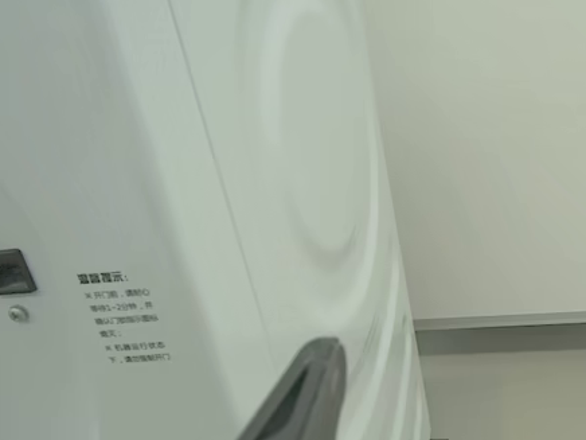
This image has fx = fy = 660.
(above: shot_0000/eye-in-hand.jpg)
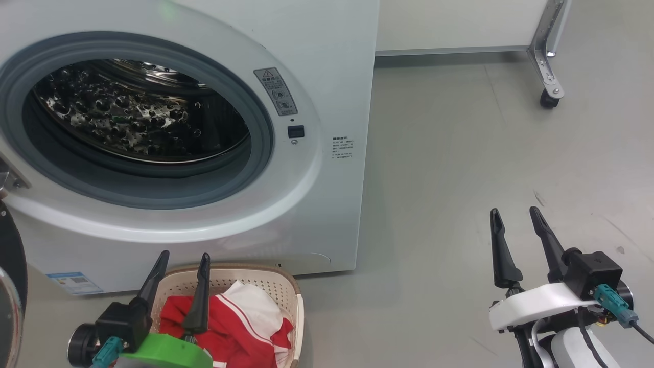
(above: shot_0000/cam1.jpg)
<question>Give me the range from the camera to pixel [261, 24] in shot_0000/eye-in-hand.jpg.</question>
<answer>About 407 mm.</answer>
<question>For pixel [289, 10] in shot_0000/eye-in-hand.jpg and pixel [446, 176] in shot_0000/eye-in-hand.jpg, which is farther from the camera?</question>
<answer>Pixel [446, 176] in shot_0000/eye-in-hand.jpg.</answer>
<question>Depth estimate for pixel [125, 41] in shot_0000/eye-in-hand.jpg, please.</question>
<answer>About 272 mm.</answer>
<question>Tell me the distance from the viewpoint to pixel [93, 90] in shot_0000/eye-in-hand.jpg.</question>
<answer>About 274 mm.</answer>
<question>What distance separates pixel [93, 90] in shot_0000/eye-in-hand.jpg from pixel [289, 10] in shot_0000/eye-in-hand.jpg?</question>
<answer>About 217 mm.</answer>
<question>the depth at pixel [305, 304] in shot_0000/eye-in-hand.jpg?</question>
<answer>About 419 mm.</answer>
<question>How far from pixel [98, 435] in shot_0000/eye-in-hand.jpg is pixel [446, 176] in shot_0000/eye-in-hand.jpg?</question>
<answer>About 650 mm.</answer>
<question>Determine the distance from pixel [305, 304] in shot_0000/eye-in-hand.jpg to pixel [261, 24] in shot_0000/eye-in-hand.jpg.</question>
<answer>About 161 mm.</answer>
